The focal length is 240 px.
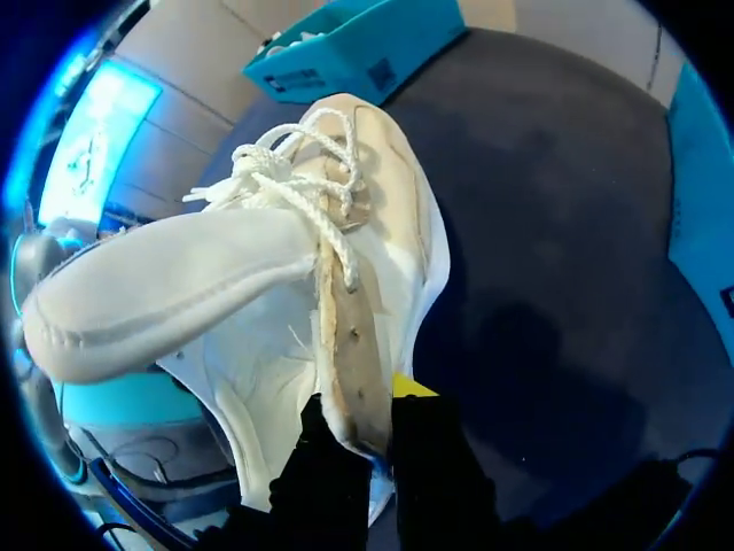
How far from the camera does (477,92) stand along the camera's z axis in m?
0.224

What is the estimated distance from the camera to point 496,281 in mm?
189

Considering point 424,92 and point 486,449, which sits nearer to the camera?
point 486,449

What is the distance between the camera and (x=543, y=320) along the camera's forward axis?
16.7 centimetres

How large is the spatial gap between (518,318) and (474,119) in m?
0.223

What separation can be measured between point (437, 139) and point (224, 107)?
183.0 cm

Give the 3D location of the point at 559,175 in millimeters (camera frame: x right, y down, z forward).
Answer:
(173, -106, 174)

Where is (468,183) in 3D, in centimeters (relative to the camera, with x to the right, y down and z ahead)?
(8.4, -9.7, 21.3)

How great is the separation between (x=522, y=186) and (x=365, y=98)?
9.70 inches

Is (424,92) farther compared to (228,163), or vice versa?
(228,163)

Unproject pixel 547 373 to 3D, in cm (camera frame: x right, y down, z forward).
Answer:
(13.7, 7.6, 15.7)

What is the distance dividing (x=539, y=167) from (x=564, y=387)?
0.678 feet

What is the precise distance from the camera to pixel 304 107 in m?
0.368

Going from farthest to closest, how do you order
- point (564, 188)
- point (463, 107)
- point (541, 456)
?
1. point (463, 107)
2. point (564, 188)
3. point (541, 456)

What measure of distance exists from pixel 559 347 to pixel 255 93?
6.821 feet

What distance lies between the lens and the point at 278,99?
1.337ft

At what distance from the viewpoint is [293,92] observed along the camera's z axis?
1.120 ft

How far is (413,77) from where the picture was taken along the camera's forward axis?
27.0cm

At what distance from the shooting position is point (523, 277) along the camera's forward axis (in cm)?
18.0

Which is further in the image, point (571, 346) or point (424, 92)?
point (424, 92)

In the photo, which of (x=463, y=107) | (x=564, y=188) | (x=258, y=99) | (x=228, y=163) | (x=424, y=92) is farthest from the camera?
(x=258, y=99)

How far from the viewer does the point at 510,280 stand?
184mm

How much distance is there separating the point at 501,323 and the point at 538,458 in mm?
138
